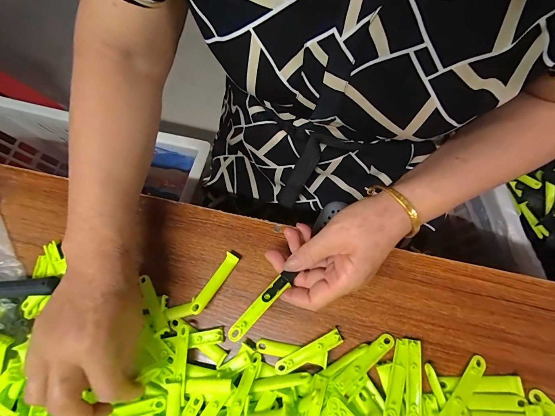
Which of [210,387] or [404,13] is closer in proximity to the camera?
[404,13]

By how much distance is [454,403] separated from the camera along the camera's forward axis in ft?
0.930

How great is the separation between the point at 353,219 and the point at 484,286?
18.1 cm

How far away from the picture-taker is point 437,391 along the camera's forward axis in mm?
294

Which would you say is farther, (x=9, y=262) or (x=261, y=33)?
(x=9, y=262)

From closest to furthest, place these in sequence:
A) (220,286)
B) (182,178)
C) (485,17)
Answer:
(485,17)
(220,286)
(182,178)

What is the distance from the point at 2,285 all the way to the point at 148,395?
0.209 meters

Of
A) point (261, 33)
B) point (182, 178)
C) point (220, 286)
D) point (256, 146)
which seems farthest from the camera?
point (182, 178)

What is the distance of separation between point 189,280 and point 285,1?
294mm

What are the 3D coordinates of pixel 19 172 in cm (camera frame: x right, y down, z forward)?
(-35.5, -4.9, 41.3)

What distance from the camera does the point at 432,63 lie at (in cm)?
21.2

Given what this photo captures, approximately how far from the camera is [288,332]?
13.03 inches

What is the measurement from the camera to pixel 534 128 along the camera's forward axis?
0.269 meters

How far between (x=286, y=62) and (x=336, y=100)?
53mm

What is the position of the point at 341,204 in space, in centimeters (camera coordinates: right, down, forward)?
(6.9, -0.4, 32.5)

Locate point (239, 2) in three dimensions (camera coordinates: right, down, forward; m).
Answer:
(-0.028, -0.154, 0.224)

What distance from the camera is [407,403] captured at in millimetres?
289

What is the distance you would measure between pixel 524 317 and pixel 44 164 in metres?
1.175

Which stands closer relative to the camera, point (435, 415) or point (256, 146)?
point (435, 415)

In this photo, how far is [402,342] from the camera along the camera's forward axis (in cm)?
31.2

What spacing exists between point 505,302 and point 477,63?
0.251 m

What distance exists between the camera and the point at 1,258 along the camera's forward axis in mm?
377

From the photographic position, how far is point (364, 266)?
0.265 metres
